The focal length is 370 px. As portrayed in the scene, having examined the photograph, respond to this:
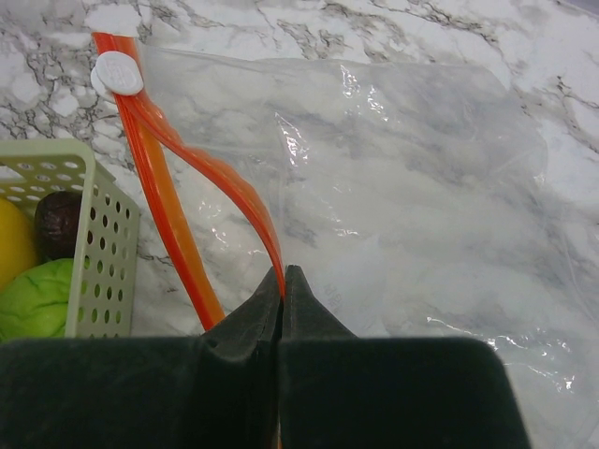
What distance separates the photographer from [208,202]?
295mm

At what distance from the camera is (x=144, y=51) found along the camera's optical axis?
33.8cm

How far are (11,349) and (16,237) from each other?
0.268m

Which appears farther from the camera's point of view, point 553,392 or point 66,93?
point 66,93

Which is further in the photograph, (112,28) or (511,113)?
(112,28)

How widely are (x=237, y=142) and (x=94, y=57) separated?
0.166m

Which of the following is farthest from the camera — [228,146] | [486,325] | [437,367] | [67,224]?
[228,146]

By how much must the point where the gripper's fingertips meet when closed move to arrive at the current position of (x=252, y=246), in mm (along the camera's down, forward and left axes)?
(-4, 135, 32)

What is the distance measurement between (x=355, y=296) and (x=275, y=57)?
223 millimetres

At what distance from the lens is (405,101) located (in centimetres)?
31.7

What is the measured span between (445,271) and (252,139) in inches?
7.39

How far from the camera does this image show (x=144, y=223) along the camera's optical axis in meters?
0.292

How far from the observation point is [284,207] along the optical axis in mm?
293

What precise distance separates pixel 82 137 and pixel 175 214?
242 mm

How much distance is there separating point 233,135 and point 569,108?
0.289 metres

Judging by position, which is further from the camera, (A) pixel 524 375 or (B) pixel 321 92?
(B) pixel 321 92

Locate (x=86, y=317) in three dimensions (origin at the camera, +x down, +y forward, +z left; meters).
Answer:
(0.052, 0.207, 0.122)

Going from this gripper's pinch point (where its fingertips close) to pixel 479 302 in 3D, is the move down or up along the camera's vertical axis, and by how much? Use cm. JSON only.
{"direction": "down", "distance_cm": 3.6}

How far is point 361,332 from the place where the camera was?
10.42 inches

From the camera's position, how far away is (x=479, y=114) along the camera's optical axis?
1.023ft

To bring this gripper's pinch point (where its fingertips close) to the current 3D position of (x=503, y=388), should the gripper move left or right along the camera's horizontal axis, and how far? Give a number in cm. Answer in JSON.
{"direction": "right", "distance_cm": 2.3}

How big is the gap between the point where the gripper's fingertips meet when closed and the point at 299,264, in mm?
131

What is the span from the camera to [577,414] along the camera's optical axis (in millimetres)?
246

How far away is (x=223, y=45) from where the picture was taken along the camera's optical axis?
0.338 meters

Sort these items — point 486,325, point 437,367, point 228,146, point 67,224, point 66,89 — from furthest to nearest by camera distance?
point 66,89 > point 228,146 > point 486,325 > point 67,224 > point 437,367

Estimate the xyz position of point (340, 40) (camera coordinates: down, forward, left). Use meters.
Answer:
(-0.171, 0.337, -0.035)

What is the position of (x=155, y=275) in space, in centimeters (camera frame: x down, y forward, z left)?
(3.7, 28.0, 11.2)
